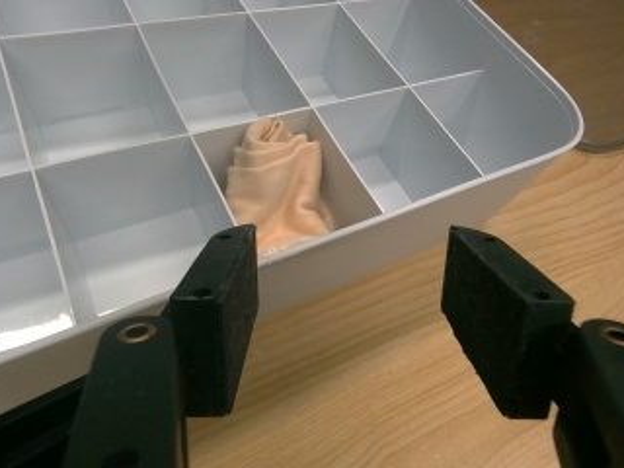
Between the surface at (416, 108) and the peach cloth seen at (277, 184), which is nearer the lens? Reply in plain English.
Between the peach cloth seen at (277, 184) and the surface at (416, 108), the lens is nearest to the peach cloth seen at (277, 184).
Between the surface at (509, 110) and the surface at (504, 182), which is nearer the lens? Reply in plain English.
Between the surface at (504, 182) and the surface at (509, 110), the lens is nearest to the surface at (504, 182).
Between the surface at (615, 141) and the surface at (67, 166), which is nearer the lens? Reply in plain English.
Between the surface at (67, 166) and the surface at (615, 141), the lens is nearest to the surface at (67, 166).
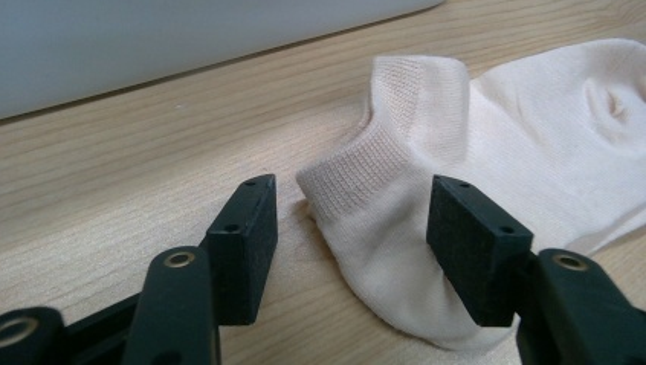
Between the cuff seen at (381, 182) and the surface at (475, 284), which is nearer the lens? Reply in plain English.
Between the surface at (475, 284) and the cuff seen at (381, 182), the lens is nearest to the surface at (475, 284).
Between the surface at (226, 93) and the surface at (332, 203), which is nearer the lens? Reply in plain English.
Between the surface at (332, 203) and the surface at (226, 93), the lens is nearest to the surface at (332, 203).
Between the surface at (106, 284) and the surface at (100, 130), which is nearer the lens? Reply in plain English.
Between the surface at (100, 130) and the surface at (106, 284), the lens is nearest to the surface at (106, 284).
